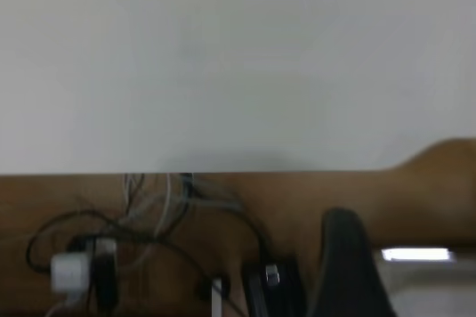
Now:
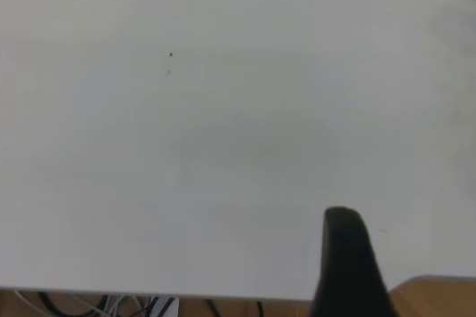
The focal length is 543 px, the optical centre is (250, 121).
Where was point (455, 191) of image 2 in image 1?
out of view
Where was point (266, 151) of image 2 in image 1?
[272, 13]
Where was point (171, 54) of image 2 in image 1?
out of view
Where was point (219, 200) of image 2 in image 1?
[224, 74]
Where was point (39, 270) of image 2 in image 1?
[50, 158]
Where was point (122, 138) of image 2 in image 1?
[108, 9]
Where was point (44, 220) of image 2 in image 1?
[44, 107]
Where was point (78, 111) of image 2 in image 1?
out of view
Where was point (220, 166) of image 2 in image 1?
[221, 34]
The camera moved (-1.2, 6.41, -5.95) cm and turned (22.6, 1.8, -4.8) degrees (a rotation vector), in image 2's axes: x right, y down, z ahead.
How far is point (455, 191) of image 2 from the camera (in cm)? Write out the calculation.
Same point in image 1: out of view, so can't triangulate
Depth by eye ≈ 49.5 cm
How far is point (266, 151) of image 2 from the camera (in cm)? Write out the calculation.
Same point in image 1: (272, 13)
Lens distortion: small
Without the rotation = (272, 13) rotated by (-22.6, -1.8, 4.8) degrees = (255, 231)
Disparity in y = 231 - 151 = 80 px
Pixels from centre = 231 - 121 = 110 px
Depth = (focal length * move down - pixels from centre * move ahead) / disparity = (543 * 6.41 - 110 * (-5.95)) / 80 = (3480.63 - (-654.5)) / 80 = 4135.13 / 80 = 51.7 cm
